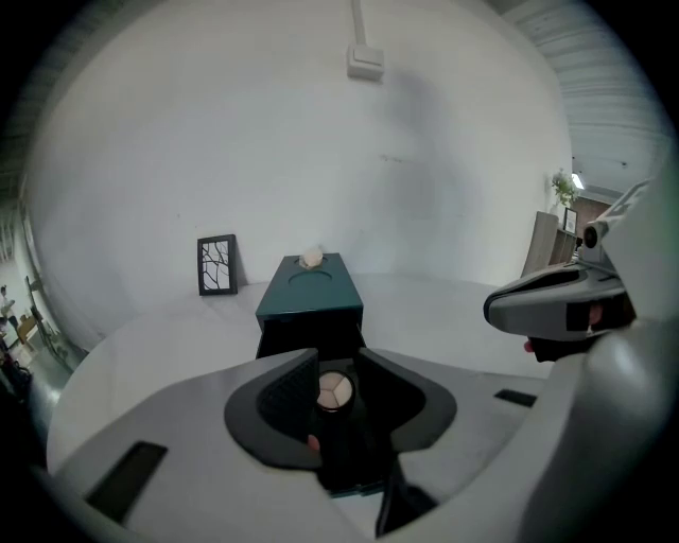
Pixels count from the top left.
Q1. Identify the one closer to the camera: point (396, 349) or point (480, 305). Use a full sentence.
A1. In the depth comparison of point (396, 349) and point (480, 305), the closer one is point (396, 349).

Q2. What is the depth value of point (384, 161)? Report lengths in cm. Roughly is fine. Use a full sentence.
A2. By my estimate, point (384, 161) is 35 cm from the camera.

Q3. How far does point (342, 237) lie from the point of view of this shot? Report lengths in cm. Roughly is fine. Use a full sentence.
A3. The distance from the camera to point (342, 237) is 41 cm.

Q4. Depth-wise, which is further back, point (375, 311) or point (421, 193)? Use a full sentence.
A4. Comparing how far point (375, 311) and point (421, 193) are from the camera, the farther is point (421, 193).

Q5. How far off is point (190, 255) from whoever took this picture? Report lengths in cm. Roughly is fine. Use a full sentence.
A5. From the viewpoint of this photo, point (190, 255) is 36 cm away.

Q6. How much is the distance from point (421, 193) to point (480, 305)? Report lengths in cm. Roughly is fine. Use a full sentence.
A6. Measured point to point, point (421, 193) and point (480, 305) are 33 cm apart.

